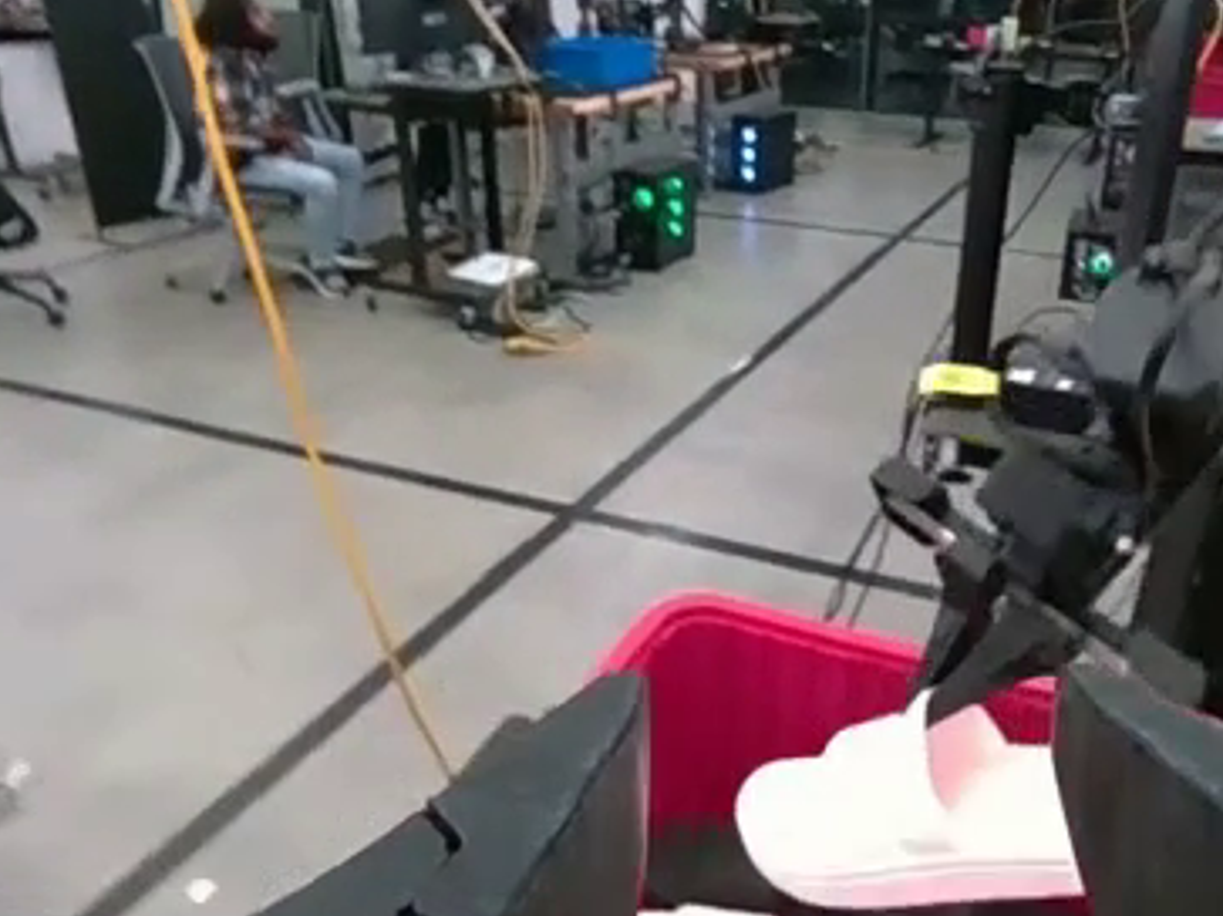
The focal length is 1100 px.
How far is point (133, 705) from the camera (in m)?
2.340
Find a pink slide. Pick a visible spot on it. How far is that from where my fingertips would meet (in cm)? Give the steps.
Where the fingertips would meet: pixel (854, 703), depth ≈ 11.0 cm
Pink slide: pixel (914, 820), depth ≈ 51.6 cm
Ahead = object depth - fingertip depth = 51.6 - 11.0 = 40.6 cm
Right of the fingertips ≈ 6.6 cm
Down from the fingertips ≈ 12.6 cm
Distance = √(ahead² + right² + down²) = √(40.6² + 6.6² + 12.6²) = 43.0 cm
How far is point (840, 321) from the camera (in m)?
4.576
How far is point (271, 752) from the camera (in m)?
2.222
